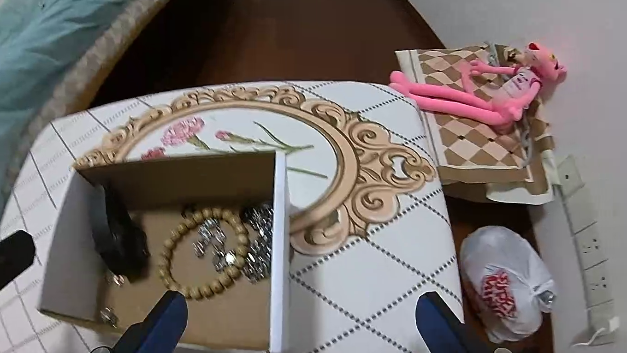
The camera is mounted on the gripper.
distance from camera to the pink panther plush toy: 576 millimeters
